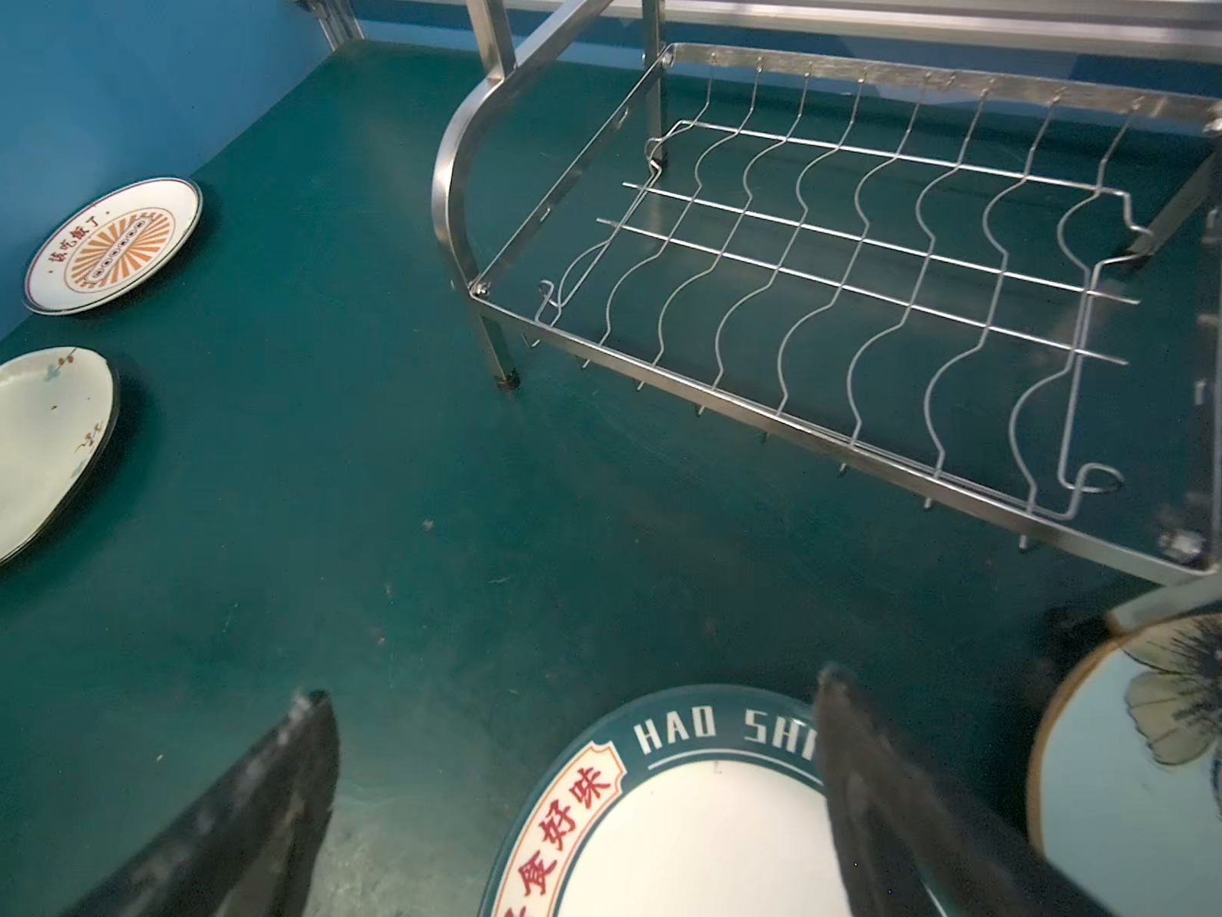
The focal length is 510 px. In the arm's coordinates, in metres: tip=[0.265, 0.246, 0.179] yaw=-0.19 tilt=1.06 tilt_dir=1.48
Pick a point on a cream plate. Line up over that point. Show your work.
Cream plate: pixel (673, 819)
Where the gripper would land: (622, 766)
Offset right in the picture ≈ 0.019 m
Offset up in the picture ≈ -0.017 m
Picture right, in the arm's axes = (cos(yaw), sin(yaw)) = (cos(-0.19), sin(-0.19)) = (0.982, -0.189)
Picture up, in the arm's axes = (-sin(yaw), cos(yaw)) = (0.189, 0.982)
Move = offset right * picture right + offset up * picture up = 0.019 * (0.982, -0.189) + (-0.017) * (0.189, 0.982) = (0.015, -0.020) m
Target = tip + move = (0.265, 0.246) + (0.015, -0.020) = (0.280, 0.226) m
Length of the move = sqrt(0.015^2 + (-0.020)^2) = 0.025 m
Lined up before the move (within 0.02 m)? 0.025 >= 0.02, so no
